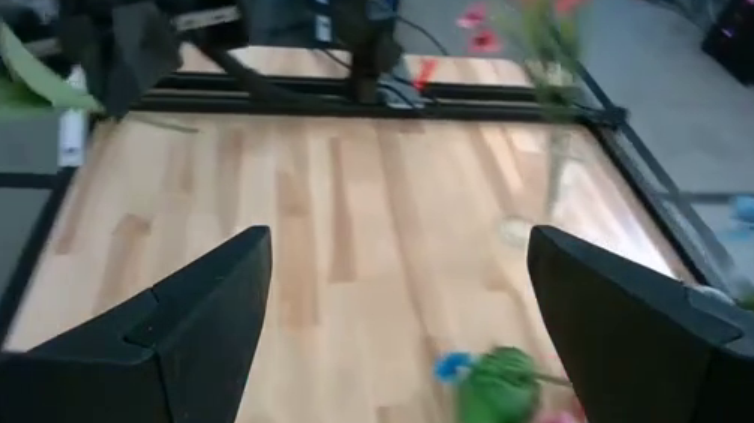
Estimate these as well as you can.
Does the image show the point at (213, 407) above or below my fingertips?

below

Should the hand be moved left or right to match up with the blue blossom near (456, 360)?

right

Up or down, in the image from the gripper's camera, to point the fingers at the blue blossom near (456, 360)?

down

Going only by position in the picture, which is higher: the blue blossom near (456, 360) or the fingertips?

the fingertips

